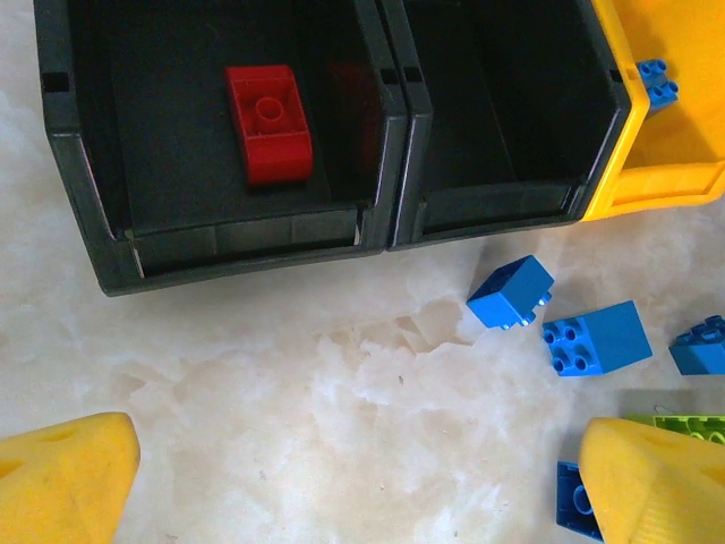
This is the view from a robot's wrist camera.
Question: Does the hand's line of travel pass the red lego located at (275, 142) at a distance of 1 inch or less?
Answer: No

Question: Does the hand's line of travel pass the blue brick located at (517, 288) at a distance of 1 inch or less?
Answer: No

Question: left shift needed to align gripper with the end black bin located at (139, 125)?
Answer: Yes

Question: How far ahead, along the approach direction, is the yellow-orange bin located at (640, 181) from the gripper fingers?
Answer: About 18.3 centimeters along the axis.

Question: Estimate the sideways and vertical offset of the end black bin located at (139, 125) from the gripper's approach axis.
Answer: Go 10.6 centimeters left and 4.3 centimeters up.

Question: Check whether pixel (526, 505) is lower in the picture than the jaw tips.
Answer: Yes.

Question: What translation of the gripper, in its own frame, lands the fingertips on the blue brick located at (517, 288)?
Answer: Move 7.9 centimeters right, 3.1 centimeters down and 12.8 centimeters forward.

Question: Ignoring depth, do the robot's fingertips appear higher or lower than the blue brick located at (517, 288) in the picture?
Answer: In the picture, the robot's fingertips appear lower than the blue brick located at (517, 288).

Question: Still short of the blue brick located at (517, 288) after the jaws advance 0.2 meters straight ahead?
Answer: No

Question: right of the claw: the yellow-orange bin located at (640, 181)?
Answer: Yes

